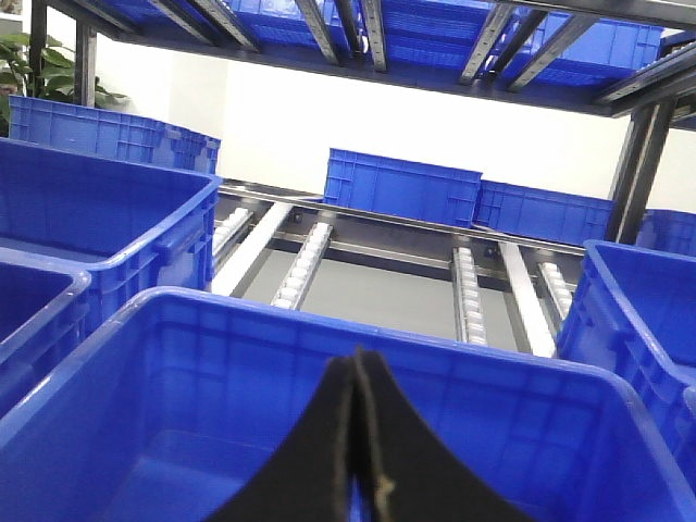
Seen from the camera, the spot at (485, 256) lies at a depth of 114.5 cm.
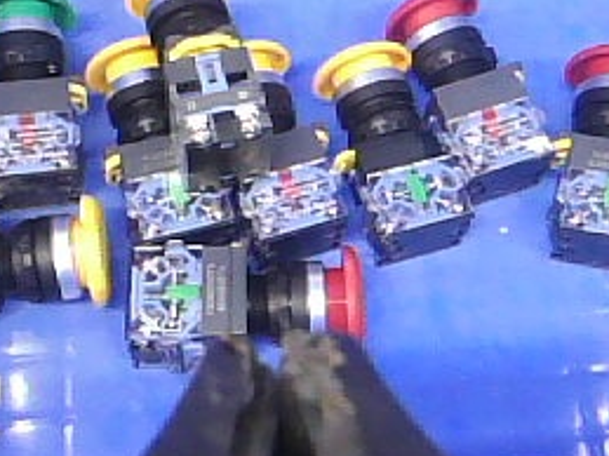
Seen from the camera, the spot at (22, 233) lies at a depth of 38.2 cm.
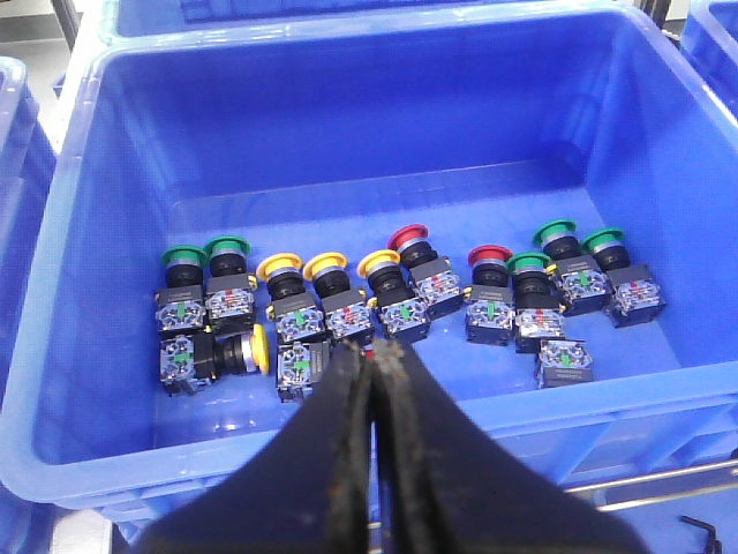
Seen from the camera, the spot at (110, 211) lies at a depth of 38.2 cm.
